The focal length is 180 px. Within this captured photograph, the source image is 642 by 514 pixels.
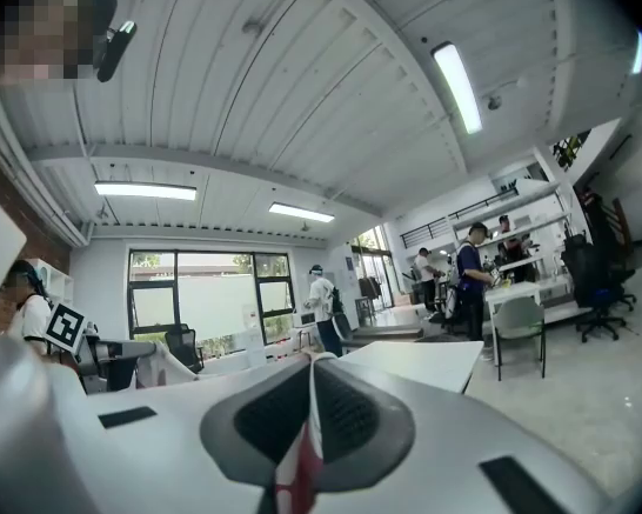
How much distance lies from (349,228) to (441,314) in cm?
292.6

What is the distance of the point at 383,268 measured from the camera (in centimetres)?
618.0

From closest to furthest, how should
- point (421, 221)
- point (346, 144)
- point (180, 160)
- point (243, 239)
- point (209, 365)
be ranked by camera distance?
point (180, 160) → point (346, 144) → point (209, 365) → point (243, 239) → point (421, 221)

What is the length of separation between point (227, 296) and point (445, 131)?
4.642m

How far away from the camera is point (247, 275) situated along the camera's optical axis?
3.822 meters

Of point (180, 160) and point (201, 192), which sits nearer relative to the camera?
point (180, 160)

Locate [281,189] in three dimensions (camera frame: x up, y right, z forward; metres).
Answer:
(1.049, -0.607, 2.645)

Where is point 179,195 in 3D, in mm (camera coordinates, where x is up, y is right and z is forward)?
(742, -1637, 1687)

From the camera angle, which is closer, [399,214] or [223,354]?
[223,354]

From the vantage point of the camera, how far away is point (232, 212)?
289.1cm

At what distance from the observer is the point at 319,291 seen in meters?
2.596

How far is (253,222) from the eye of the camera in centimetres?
342.6

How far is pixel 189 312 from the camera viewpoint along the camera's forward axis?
281.4cm

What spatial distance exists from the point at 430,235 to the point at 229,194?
6.379 m

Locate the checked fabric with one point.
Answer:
(300, 475)

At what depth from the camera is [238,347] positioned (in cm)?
316.8

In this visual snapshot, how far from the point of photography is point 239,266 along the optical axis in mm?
3762

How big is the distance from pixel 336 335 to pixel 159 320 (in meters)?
3.226
